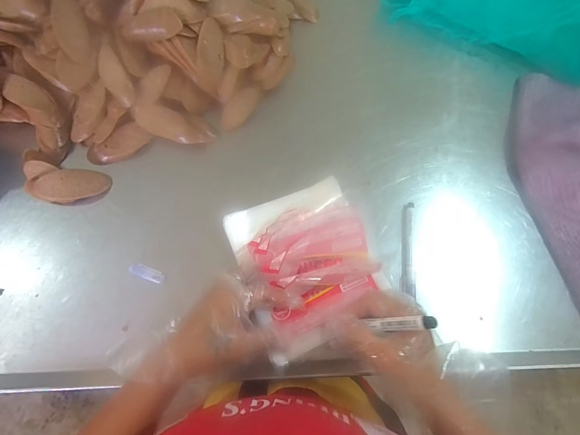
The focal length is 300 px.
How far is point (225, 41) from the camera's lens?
433 mm

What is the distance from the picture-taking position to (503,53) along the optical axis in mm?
506

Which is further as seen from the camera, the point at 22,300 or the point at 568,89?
the point at 568,89

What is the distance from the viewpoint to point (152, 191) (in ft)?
1.37

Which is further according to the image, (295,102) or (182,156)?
(295,102)

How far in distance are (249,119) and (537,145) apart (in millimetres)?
422

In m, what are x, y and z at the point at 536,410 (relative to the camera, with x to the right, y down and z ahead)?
(0.903, 0.708, 1.131)

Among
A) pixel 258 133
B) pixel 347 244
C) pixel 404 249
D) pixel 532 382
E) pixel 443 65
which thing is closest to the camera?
pixel 347 244

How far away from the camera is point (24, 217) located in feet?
1.31

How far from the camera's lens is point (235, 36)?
436 millimetres

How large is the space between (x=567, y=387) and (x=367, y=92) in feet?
4.69

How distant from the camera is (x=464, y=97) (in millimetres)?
481

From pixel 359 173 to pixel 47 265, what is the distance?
43.4 centimetres

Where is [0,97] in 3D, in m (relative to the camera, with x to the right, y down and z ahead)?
(-0.415, -0.171, 0.418)

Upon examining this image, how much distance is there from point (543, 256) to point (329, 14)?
51.5cm

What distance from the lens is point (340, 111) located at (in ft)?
1.55

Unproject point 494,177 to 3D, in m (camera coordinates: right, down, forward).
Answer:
(0.294, -0.058, 0.438)

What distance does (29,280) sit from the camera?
37.4 cm

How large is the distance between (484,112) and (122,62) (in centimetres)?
54.1

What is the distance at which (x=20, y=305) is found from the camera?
0.37 m

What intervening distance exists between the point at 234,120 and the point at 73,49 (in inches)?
9.39

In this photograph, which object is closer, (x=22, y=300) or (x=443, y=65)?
(x=22, y=300)

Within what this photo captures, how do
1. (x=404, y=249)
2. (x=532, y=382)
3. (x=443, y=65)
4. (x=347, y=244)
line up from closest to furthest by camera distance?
(x=347, y=244)
(x=404, y=249)
(x=443, y=65)
(x=532, y=382)
